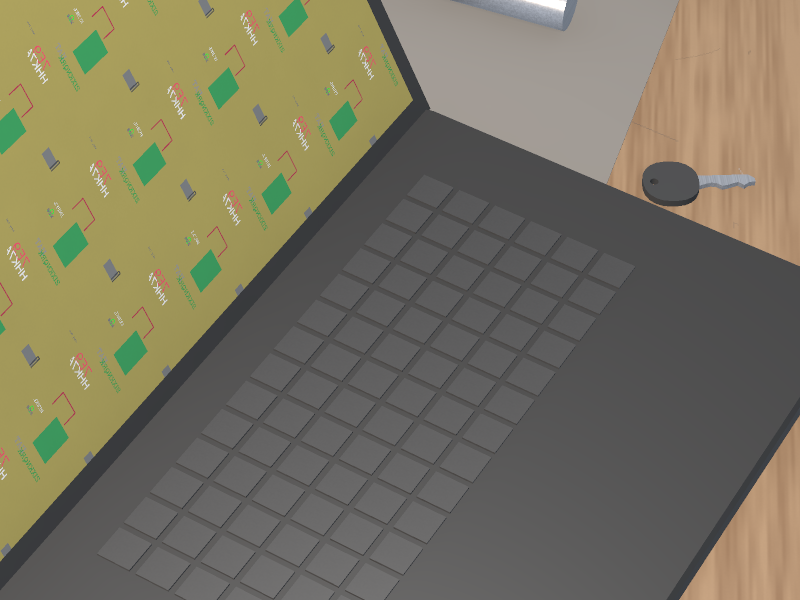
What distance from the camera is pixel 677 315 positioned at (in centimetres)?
116.2

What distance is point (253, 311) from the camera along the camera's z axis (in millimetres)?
1156

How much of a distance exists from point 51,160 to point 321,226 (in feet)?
0.554

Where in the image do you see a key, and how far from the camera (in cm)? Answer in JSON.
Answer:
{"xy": [684, 183], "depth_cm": 123.3}

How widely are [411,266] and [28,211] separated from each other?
0.653 feet

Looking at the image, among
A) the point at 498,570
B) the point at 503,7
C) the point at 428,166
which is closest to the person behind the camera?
the point at 498,570

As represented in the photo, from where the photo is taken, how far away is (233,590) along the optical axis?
104.9 cm

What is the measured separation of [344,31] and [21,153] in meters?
0.208

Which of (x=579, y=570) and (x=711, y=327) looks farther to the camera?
(x=711, y=327)

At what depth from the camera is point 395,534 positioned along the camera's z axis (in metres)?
1.072

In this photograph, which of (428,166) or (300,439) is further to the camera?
(428,166)

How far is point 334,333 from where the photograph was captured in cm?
114.8

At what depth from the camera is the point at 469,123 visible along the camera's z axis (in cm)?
126.2

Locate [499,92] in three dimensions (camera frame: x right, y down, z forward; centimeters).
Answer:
(4.9, -10.2, 127.8)

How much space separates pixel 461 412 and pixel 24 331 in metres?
0.192

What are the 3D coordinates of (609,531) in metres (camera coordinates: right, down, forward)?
(0.086, 0.096, 1.077)

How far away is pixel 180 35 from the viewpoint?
3.674 feet

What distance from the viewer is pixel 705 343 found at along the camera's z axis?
1.151 metres
